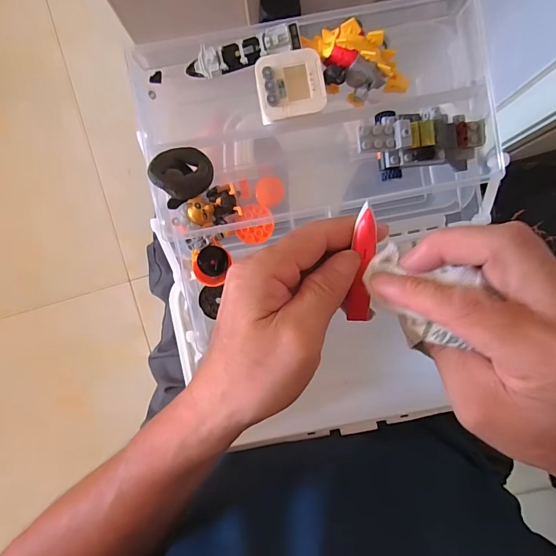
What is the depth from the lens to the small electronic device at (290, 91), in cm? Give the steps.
Opposite edges: (284, 51), (295, 117)
Physical span across the line of sight: about 4.2 cm
Span in the image = sqrt((295 - 284)^2 + (117 - 51)^2) = 67 px
Focal length: about 370 px
Distance from the camera = focal length * physical span / span in the image = 370 * 4.2 / 67 = 23.2 cm
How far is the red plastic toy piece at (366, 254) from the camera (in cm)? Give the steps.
Opposite edges: (368, 202), (355, 321)
Physical span across the line of sight: about 7.5 cm
Span in the image = sqrt((368 - 355)^2 + (321 - 202)^2) = 120 px
Distance from the camera = focal length * physical span / span in the image = 370 * 7.5 / 120 = 23.1 cm
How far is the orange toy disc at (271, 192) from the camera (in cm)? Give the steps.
Opposite edges: (269, 176), (269, 208)
Physical span across the line of sight: about 2.5 cm
Span in the image = 208 - 176 = 32 px
Distance from the camera = focal length * physical span / span in the image = 370 * 2.5 / 32 = 28.9 cm
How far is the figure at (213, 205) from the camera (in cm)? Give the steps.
Opposite edges: (185, 212), (237, 201)
Physical span across the line of sight: about 3.5 cm
Span in the image = sqrt((237 - 185)^2 + (212 - 201)^2) = 53 px
Distance from the camera = focal length * physical span / span in the image = 370 * 3.5 / 53 = 24.4 cm
